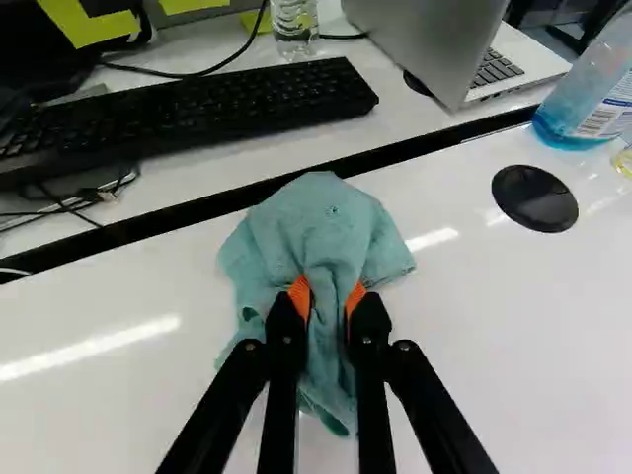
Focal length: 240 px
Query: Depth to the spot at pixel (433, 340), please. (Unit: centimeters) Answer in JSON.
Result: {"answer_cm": 19.2}
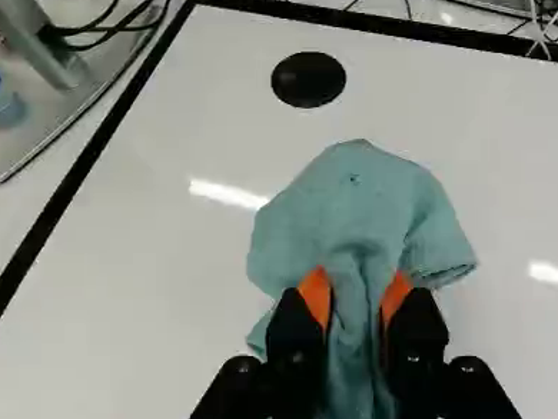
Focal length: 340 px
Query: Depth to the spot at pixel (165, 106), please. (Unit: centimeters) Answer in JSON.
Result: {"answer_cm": 41.5}
